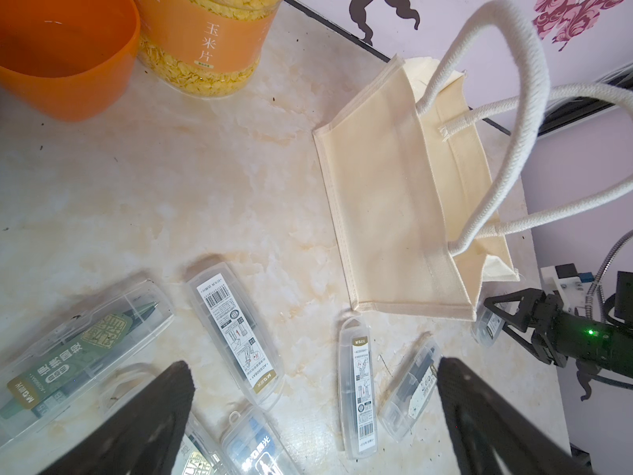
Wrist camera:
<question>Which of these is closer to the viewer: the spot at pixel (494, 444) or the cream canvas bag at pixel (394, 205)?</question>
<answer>the spot at pixel (494, 444)</answer>
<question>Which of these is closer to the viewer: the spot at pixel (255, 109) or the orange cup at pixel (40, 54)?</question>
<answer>the orange cup at pixel (40, 54)</answer>
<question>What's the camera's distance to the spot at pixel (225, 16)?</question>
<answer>~8.1 in</answer>
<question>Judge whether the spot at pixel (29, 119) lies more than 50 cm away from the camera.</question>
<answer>nope</answer>
